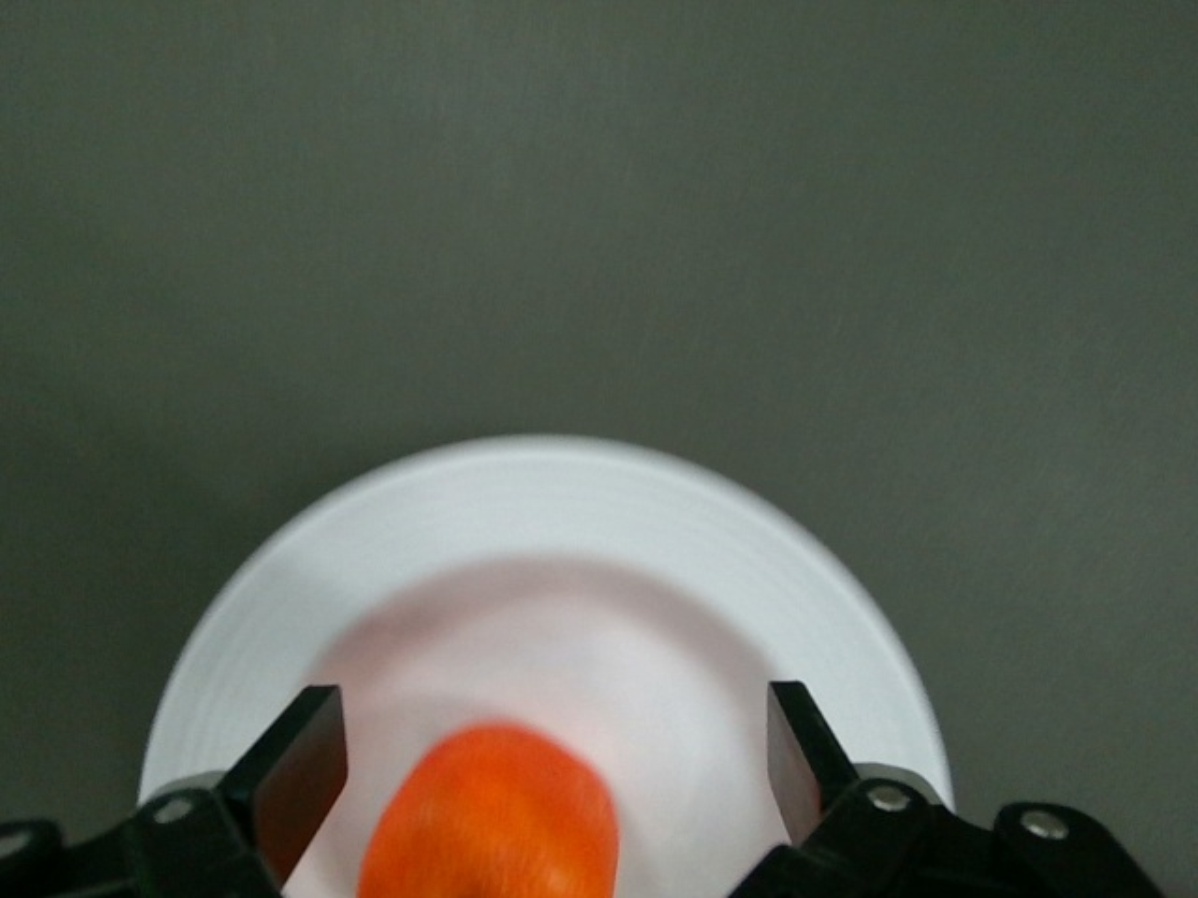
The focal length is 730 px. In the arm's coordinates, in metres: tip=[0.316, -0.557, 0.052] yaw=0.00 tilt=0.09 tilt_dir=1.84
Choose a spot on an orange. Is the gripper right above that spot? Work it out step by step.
Orange: pixel (491, 816)
Going straight down, the gripper lands at: (574, 664)
Gap right in the picture ≈ -0.017 m
Gap up in the picture ≈ -0.023 m
Picture right, in the arm's axes = (cos(yaw), sin(yaw)) = (cos(0.00), sin(0.00)) = (1.000, 0.000)
Picture up, in the arm's axes = (-sin(yaw), cos(yaw)) = (0.000, 1.000)
Move = gap right × picture right + gap up × picture up = -0.017 × (1.000, 0.000) + (-0.023) × (0.000, 1.000) = (-0.017, -0.023) m
Target = tip + move = (0.316, -0.557) + (-0.017, -0.023) = (0.299, -0.580) m
Length of the move = √((-0.017)² + (-0.023)²) = 0.029 m
Lined up (within 0.02 m)? 0.029 ≥ 0.02, so no
